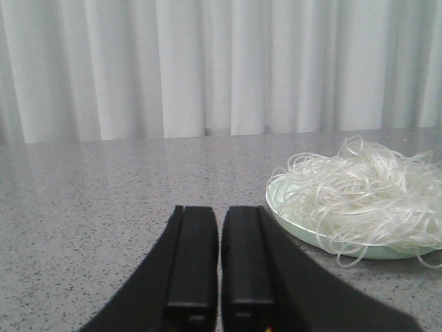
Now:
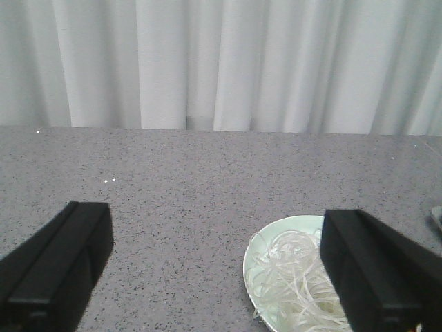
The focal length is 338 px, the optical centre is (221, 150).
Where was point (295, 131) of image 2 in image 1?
[308, 131]
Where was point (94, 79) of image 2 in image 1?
[122, 96]
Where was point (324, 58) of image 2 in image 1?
[326, 62]
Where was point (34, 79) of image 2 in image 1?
[69, 102]
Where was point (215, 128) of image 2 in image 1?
[232, 134]
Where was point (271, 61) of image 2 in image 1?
[278, 69]
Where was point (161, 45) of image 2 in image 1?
[180, 59]
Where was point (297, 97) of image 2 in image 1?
[306, 97]
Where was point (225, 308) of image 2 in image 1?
hidden
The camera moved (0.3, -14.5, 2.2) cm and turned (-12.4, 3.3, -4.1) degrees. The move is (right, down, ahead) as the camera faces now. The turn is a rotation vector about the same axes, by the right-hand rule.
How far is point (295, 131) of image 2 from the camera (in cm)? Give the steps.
Match in image 1: (308, 131)
Lens distortion: small
With the camera's turn undone = (308, 131) rotated by (12.4, -3.3, 4.1) degrees = (294, 62)
Parallax in y = 62 - 131 = -69 px
Pixels from centre = 62 - 150 = -88 px
Depth = (focal length × move down - pixels from centre × move ahead) / parallax = (338 × (-14.5) - (-88) × 2.2) / (-69) = (-4901 - (-193.6)) / (-69) = -4707.4 / (-69) = 68.2 cm
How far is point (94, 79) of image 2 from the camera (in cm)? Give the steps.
Match in image 1: (122, 96)
Lens distortion: small
With the camera's turn undone = (122, 96) rotated by (12.4, -3.3, 4.1) degrees = (101, 7)
Parallax in y = 7 - 79 = -72 px
Pixels from centre = 7 - 150 = -143 px
Depth = (focal length × move down - pixels from centre × move ahead) / parallax = (338 × (-14.5) - (-143) × 2.2) / (-72) = (-4901 - (-314.6)) / (-72) = -4586.4 / (-72) = 63.7 cm
